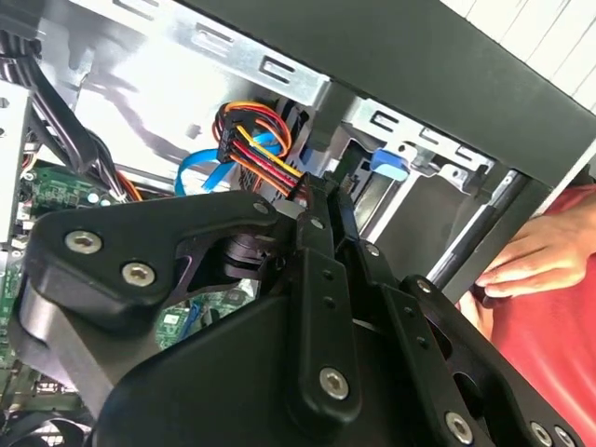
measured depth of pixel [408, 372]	3 inches
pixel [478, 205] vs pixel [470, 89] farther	Pixel [478, 205]
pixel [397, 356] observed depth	3 inches
